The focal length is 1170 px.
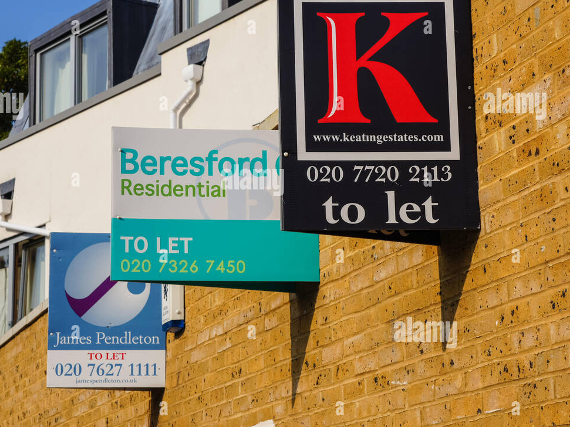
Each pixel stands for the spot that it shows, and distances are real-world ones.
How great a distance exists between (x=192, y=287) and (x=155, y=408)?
137 cm

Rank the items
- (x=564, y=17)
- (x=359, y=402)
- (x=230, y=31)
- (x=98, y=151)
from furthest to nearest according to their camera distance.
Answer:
(x=98, y=151) > (x=230, y=31) > (x=359, y=402) > (x=564, y=17)

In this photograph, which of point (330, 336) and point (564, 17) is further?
point (330, 336)

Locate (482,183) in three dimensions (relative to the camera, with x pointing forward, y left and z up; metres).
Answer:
(6.36, -1.07, 0.16)

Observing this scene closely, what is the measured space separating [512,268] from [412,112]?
40.6 inches

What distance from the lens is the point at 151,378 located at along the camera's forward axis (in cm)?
1098

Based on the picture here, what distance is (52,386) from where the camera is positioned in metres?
11.1

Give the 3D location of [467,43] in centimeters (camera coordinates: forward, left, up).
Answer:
(656, -102, 95)

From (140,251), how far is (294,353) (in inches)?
53.1

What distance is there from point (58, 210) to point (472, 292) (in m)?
11.0

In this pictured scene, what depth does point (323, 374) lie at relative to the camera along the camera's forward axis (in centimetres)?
795

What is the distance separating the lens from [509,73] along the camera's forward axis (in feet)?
20.4

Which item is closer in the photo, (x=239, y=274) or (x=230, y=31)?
(x=239, y=274)

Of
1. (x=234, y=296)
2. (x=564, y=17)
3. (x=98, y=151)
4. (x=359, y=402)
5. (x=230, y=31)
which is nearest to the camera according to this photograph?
(x=564, y=17)

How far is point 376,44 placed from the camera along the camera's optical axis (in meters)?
6.45

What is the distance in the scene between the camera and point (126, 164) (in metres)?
8.04

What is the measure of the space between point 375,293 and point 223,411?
2.65 metres

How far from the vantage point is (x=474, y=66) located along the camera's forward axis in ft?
21.4

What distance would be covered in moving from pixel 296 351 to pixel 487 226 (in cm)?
256

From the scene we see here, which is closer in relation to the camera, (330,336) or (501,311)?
(501,311)

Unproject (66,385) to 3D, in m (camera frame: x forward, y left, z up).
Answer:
(11.06, 2.08, -1.63)

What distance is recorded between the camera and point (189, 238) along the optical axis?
8173mm

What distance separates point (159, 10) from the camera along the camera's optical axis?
60.7 ft
